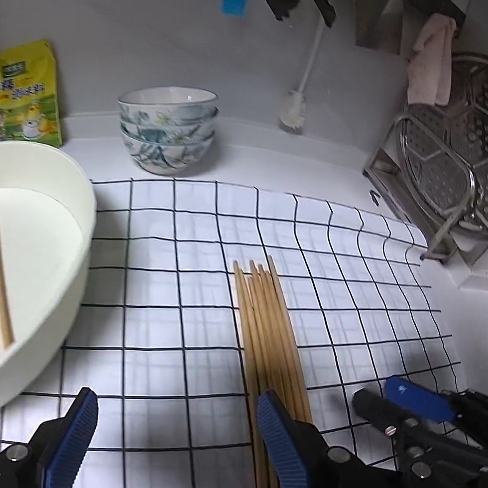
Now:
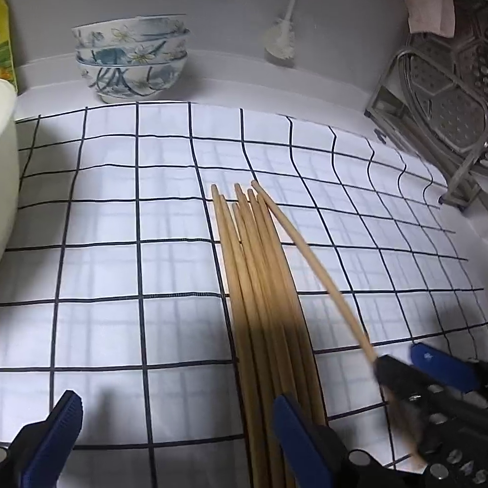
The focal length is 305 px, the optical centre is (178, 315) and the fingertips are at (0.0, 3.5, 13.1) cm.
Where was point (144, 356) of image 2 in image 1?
[186, 390]
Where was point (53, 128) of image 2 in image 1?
[104, 195]
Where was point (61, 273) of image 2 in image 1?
[125, 327]
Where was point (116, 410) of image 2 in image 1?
[168, 425]
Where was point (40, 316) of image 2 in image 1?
[111, 359]
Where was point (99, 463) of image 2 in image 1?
[155, 460]
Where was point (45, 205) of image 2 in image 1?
[106, 270]
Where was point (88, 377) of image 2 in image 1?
[148, 403]
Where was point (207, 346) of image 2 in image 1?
[228, 383]
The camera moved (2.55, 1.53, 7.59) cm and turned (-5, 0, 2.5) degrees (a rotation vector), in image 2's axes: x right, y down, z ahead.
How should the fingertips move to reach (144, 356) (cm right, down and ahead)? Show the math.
In image 1: (186, 390)
Lens distortion: small
Corrected for the turn = (186, 390) rotated by (5, 0, -2.5) degrees = (188, 362)
Shift in x = 188 - 144 = 44 px
Pixels from centre = 188 - 178 = 10 px
Depth = (focal length * move right - pixels from centre * move ahead) / shift = (305 * 2.55 - 10 * 7.59) / 44 = (777.75 - 75.9) / 44 = 701.85 / 44 = 16.0 cm
Right of the camera = (x - centre x) * depth / focal length = (144 - 178) * 16.0 / 305 = -1.8 cm
Down from the camera = (y - centre y) * depth / focal length = (356 - 315) * 16.0 / 305 = 2.2 cm
From the fingertips = (right, down, depth) - fingertips = (-1.8, 2.2, 16.0) - (0.0, 3.5, 13.1) = (-1.8, -1.3, 2.9) cm
Would closing now pinch that exact spot? no
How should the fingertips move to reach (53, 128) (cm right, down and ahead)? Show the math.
In image 1: (104, 195)
Lens distortion: too large to triangulate
Depth ≈ 22.2 cm
Right of the camera ≈ -11.3 cm
Down from the camera ≈ -17.0 cm
From the fingertips = (right, down, depth) - fingertips = (-11.3, -17.0, 22.2) - (0.0, 3.5, 13.1) = (-11.3, -20.5, 9.1) cm
Would closing now pinch that exact spot? no
